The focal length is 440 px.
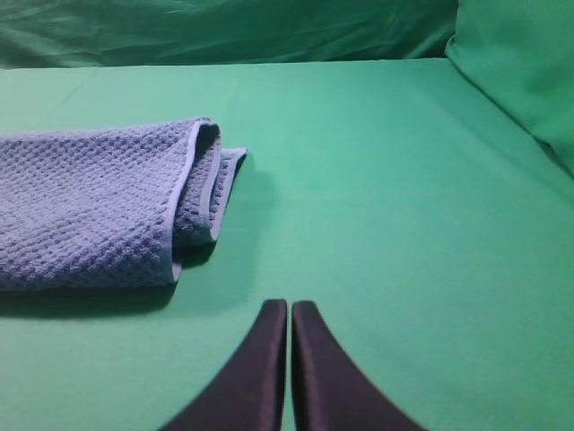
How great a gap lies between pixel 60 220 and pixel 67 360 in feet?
0.35

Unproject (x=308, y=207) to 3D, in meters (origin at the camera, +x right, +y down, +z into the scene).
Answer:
(0.020, 0.002, 0.379)

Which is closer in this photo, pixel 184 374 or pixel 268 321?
pixel 268 321

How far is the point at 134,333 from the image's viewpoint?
0.28 metres

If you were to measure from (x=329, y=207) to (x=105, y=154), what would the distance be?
0.20 m

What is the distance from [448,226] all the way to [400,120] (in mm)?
187

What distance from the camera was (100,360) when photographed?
268mm

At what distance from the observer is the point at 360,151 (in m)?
0.45

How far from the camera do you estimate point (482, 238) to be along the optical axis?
338 mm

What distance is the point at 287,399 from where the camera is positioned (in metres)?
0.11

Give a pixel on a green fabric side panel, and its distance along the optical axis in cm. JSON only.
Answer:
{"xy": [528, 82], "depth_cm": 46.3}

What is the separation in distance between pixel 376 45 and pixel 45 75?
1.655 feet

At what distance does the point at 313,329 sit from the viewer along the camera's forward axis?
10.0cm

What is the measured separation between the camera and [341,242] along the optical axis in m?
0.34

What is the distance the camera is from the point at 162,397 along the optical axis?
0.809 ft

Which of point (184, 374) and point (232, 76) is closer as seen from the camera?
point (184, 374)

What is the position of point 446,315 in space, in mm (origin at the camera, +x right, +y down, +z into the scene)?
(101, 70, 282)

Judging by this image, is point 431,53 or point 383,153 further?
point 431,53
